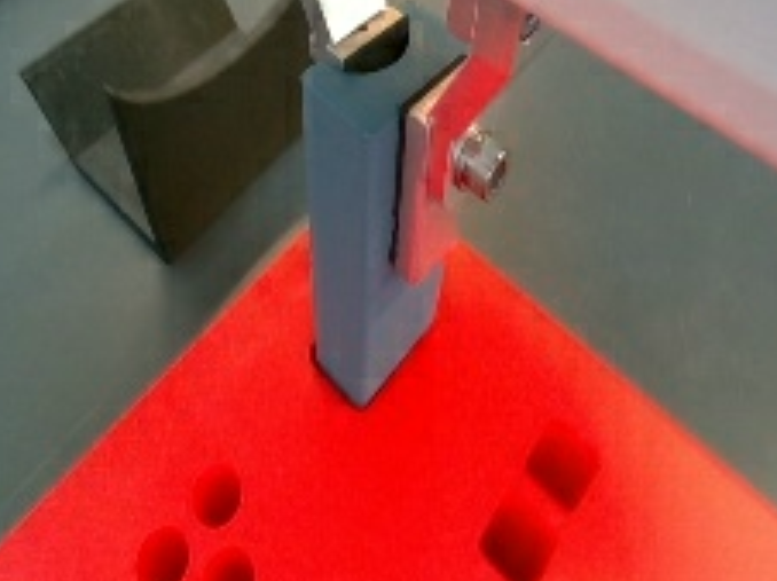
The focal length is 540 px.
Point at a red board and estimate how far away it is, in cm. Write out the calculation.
Position in the image: (513, 555)
Endpoints: (46, 501), (758, 501)
Size in the image = 758 - 46 = 712 px
Real size ≈ 21.4 cm
Depth = focal length * real size / size in the image = 540 * 21.4 / 712 = 16.2 cm
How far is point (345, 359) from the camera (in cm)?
16.8
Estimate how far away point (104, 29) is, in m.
0.28
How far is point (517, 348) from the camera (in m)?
0.18
